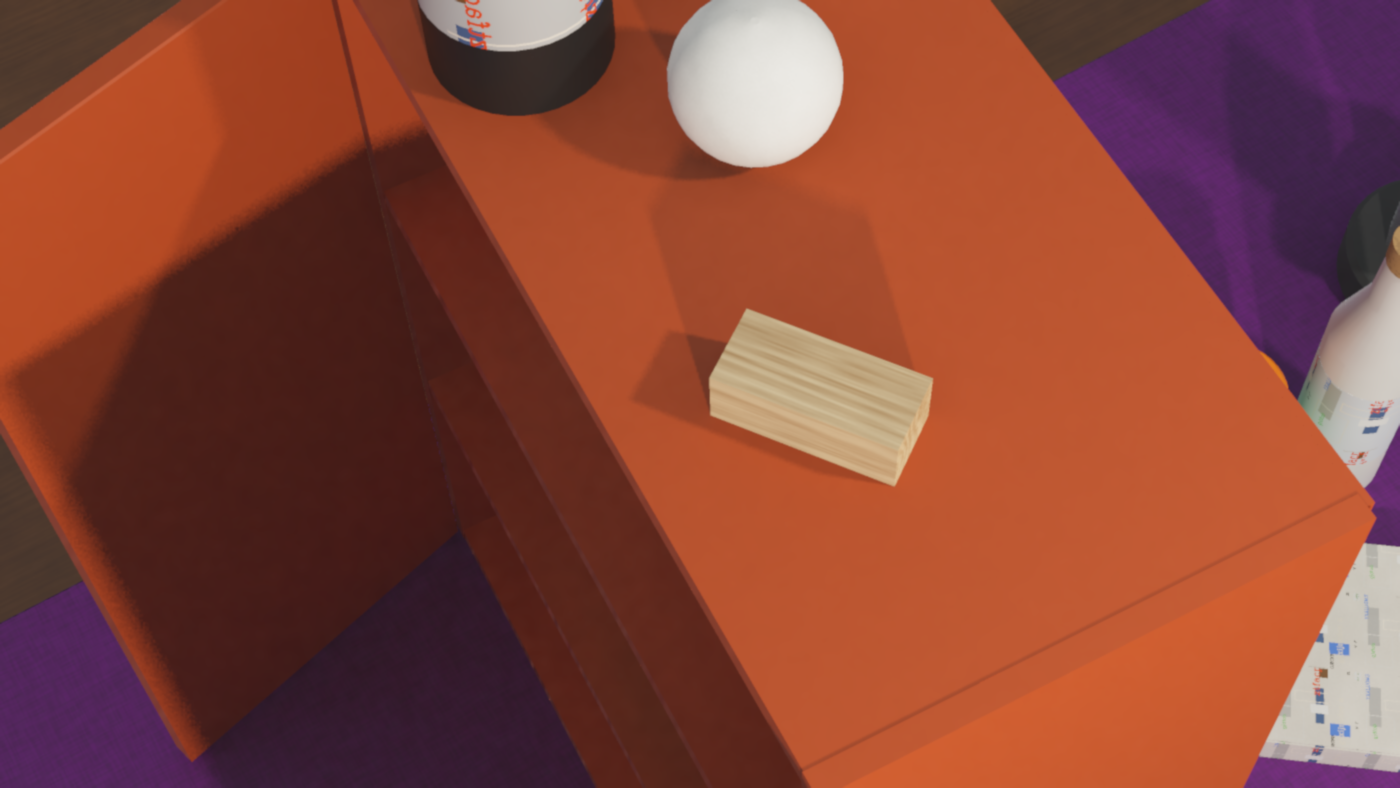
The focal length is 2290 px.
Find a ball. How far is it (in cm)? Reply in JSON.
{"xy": [755, 80], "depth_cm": 83.6}
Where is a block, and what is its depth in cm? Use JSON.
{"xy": [820, 396], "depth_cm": 80.5}
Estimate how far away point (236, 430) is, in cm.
115.0
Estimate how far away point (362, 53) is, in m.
1.02
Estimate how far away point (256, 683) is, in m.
1.34
